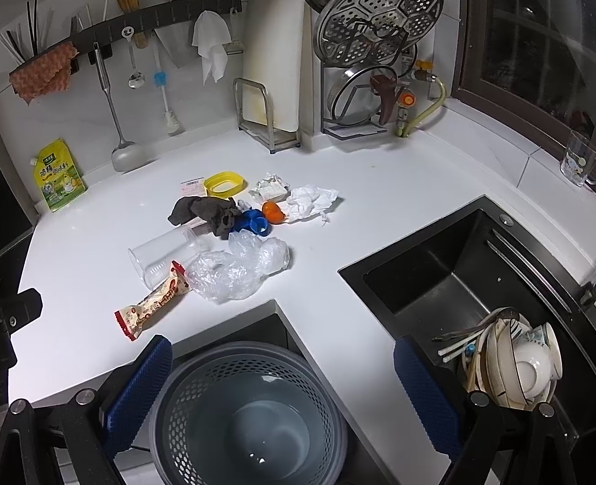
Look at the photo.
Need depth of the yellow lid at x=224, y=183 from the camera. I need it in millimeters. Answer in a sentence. The distance from the camera to the yellow lid at x=224, y=183 is 546 mm.
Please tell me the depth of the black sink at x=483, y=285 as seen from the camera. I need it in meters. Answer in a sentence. The black sink at x=483, y=285 is at a depth of 0.54 m.
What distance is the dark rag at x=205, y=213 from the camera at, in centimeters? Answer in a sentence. The range from the camera to the dark rag at x=205, y=213 is 42 cm.
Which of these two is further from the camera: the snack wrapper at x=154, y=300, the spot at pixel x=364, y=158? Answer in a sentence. Seen from the camera, of the snack wrapper at x=154, y=300 and the spot at pixel x=364, y=158 the further one is the spot at pixel x=364, y=158.
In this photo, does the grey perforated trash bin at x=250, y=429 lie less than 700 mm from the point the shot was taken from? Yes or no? yes
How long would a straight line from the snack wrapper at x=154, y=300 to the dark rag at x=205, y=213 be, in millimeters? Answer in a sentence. The distance of the snack wrapper at x=154, y=300 from the dark rag at x=205, y=213 is about 161 mm.
